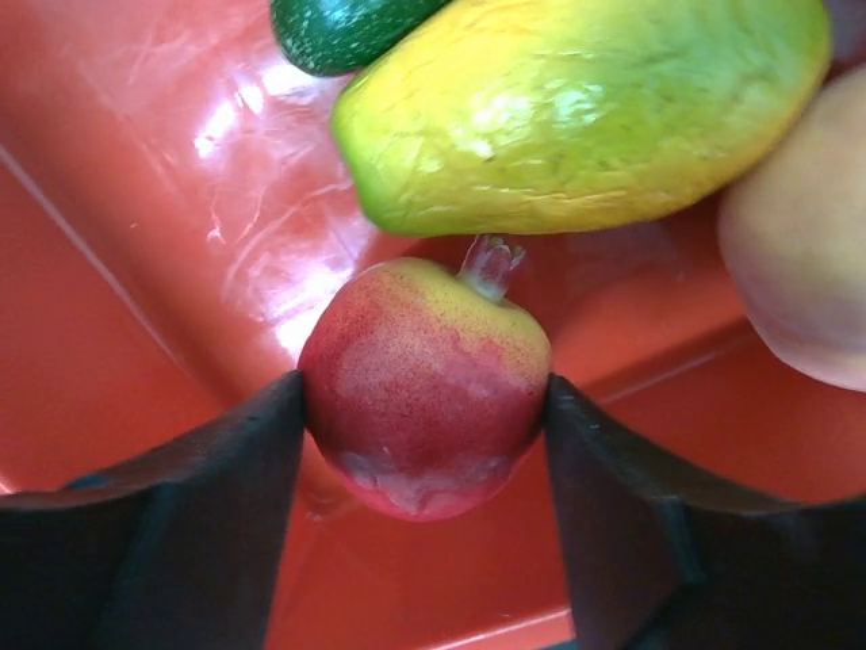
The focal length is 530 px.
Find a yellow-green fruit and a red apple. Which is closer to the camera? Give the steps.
Yellow-green fruit: at (582, 115), depth ≈ 10.0 cm
Red apple: at (422, 366), depth ≈ 12.1 cm
Depths: 10.0 < 12.1
Answer: yellow-green fruit
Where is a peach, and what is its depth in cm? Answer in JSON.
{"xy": [801, 244], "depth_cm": 11.2}
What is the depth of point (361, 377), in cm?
12.4
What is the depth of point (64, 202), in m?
0.182
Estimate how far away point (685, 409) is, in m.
0.176
